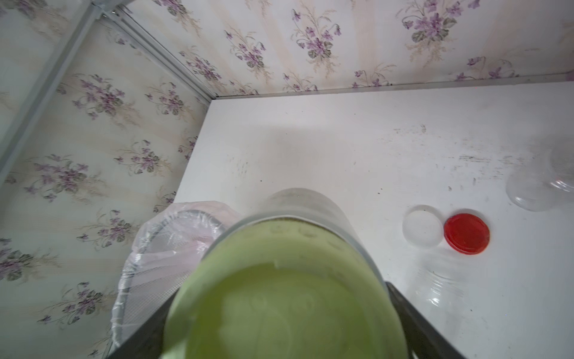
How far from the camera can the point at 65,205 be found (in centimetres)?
55.1

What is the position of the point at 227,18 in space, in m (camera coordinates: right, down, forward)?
(-0.158, -0.380, 0.512)

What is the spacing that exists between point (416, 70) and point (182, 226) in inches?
23.17

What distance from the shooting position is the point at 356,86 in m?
0.578

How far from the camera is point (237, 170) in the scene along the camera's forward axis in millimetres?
647

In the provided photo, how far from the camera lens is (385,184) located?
440 millimetres

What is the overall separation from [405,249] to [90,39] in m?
0.909

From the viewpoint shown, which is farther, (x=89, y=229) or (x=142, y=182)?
(x=142, y=182)

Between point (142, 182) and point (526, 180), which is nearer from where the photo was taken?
point (526, 180)

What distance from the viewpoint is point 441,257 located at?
0.360m

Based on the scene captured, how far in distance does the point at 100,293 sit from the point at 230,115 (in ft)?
2.263

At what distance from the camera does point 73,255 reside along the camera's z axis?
0.579 metres

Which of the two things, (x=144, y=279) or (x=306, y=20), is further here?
(x=306, y=20)

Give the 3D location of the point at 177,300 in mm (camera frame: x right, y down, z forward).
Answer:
(-39, 40, 71)

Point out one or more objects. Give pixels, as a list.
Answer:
- green lid [279,295]

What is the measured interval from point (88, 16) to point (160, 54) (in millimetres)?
178

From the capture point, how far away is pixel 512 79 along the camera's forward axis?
16.13 inches

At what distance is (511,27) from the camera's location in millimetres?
352
